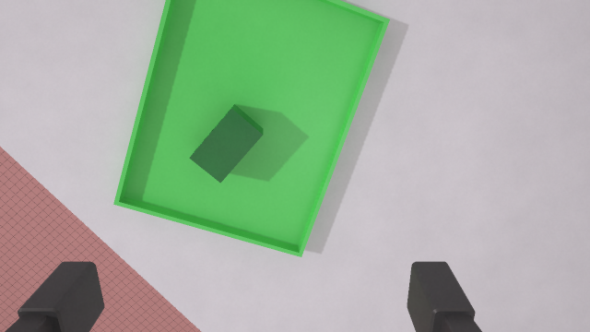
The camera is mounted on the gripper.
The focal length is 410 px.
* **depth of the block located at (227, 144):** 0.331 m.
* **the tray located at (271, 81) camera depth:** 0.354 m.
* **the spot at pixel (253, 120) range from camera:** 0.361 m.
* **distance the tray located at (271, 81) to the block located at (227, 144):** 0.068 m.
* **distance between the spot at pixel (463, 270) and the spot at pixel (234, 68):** 0.296 m.
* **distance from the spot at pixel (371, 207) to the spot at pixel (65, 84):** 0.288 m.
